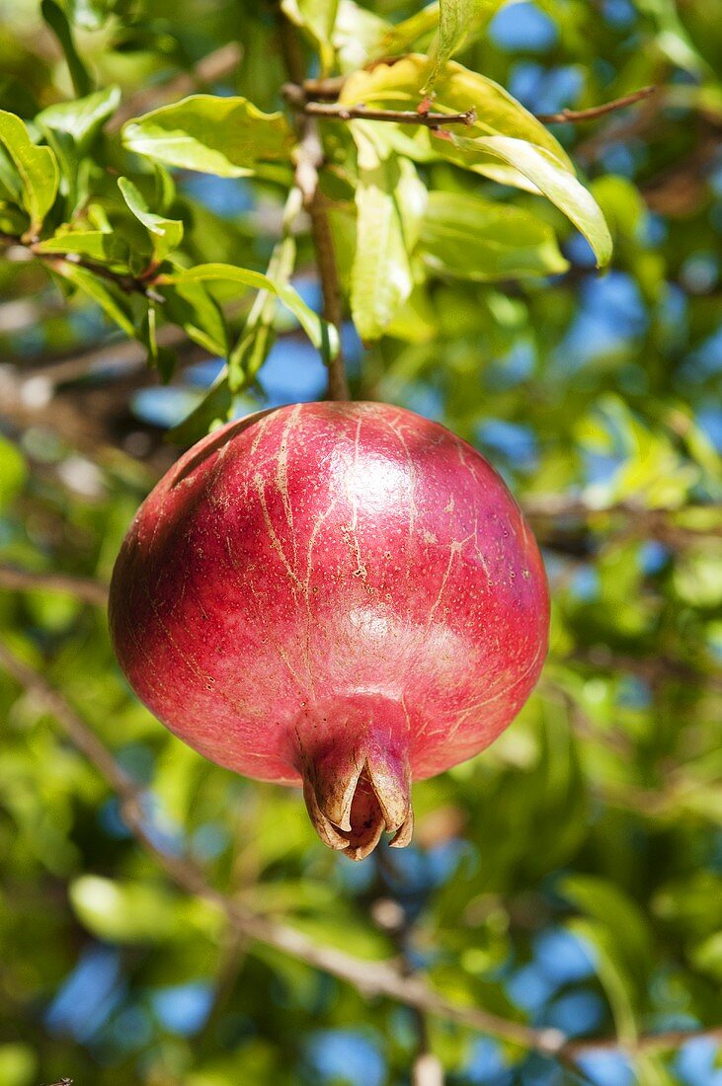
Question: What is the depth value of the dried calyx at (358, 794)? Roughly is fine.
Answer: It's 0.34 m away.

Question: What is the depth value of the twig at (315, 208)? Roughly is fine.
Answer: It's 0.38 m away.

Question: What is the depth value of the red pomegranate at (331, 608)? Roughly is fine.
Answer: It's 0.32 m away.

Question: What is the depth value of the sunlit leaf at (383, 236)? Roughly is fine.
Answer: It's 0.37 m away.

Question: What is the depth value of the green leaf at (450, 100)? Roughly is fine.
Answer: It's 0.35 m away.

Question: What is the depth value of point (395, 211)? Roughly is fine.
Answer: It's 0.37 m away.

